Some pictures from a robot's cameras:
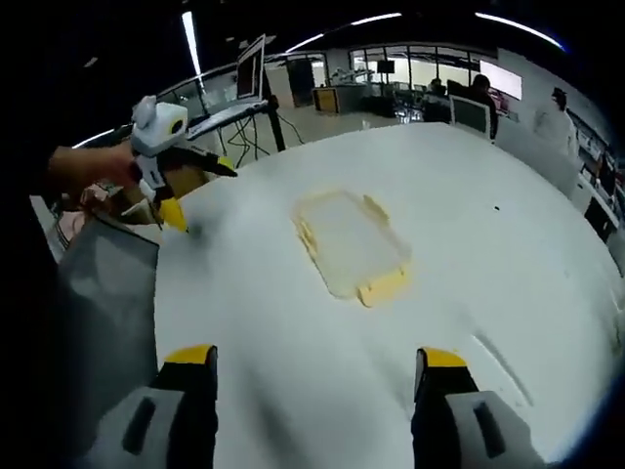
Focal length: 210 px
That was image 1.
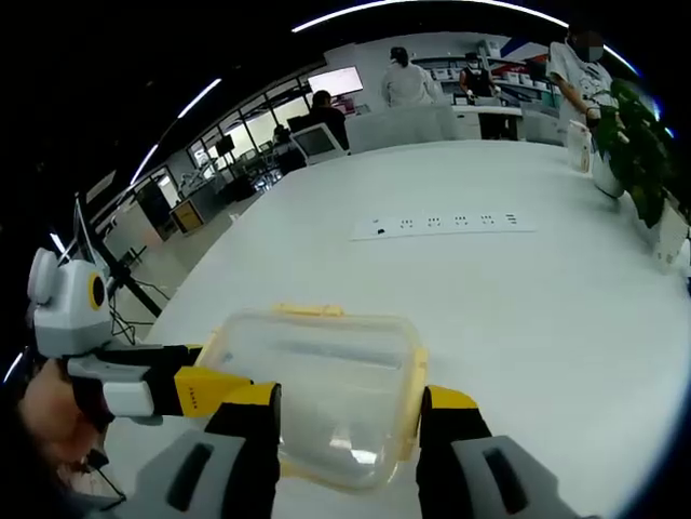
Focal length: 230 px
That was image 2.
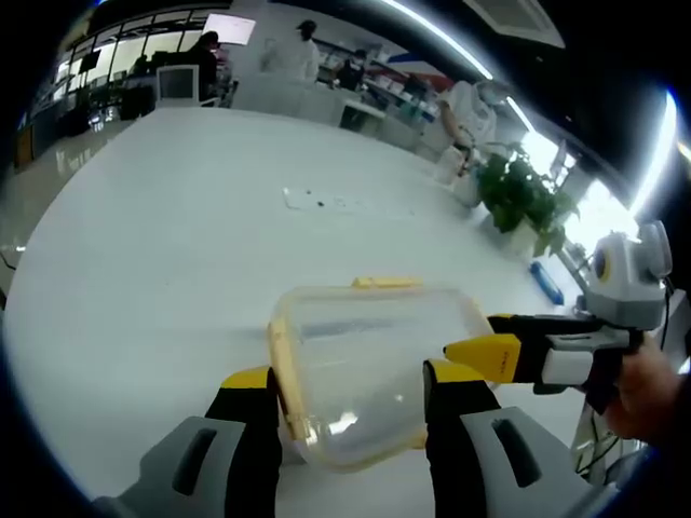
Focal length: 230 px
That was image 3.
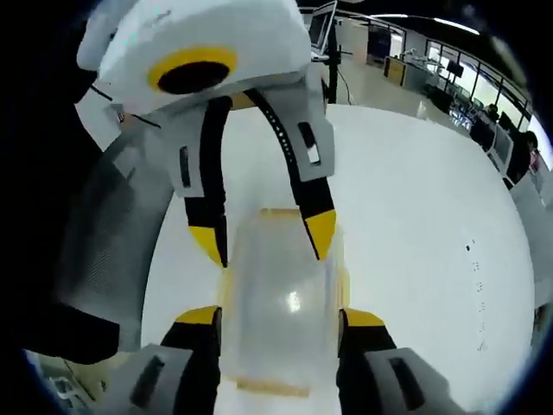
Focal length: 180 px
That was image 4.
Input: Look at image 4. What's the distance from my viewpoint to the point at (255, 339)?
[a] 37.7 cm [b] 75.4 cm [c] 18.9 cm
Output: [c]
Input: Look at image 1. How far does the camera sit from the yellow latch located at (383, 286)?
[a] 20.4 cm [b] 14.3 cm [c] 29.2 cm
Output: [a]
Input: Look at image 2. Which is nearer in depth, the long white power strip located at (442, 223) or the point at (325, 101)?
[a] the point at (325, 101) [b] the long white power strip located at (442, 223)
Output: [b]
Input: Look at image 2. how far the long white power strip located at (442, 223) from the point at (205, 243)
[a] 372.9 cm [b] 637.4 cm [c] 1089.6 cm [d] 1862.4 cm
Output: [a]
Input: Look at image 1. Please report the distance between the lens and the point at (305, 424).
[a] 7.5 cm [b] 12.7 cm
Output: [b]
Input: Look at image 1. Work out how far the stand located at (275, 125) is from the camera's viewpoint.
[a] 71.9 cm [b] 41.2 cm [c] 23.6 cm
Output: [a]
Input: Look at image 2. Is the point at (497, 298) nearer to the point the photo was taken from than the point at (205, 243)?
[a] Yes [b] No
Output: [a]
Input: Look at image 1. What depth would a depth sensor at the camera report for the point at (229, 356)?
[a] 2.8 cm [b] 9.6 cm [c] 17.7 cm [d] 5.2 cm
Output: [c]
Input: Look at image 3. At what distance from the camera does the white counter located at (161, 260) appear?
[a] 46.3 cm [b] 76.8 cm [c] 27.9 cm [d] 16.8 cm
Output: [d]
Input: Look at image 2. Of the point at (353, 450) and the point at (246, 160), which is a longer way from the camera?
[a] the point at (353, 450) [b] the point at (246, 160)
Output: [b]
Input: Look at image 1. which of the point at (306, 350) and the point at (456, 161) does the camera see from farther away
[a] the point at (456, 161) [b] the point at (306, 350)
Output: [a]
